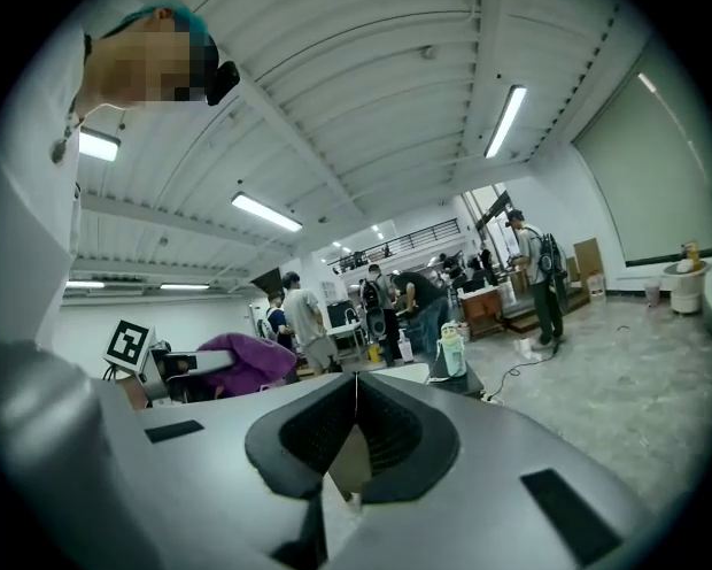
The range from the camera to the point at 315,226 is three hundred thirty-five centimetres.
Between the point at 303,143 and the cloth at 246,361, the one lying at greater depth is the point at 303,143.
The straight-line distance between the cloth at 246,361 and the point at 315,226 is three hundred forty-five centimetres.
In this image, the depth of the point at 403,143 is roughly one hundred seventy-eight centimetres.
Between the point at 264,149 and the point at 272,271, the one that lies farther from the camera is the point at 272,271.
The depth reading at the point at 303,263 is three hundred ninety-one centimetres.
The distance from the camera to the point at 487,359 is one hundred seventy-eight centimetres.
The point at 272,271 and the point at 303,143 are three hundred sixty-eight centimetres apart.
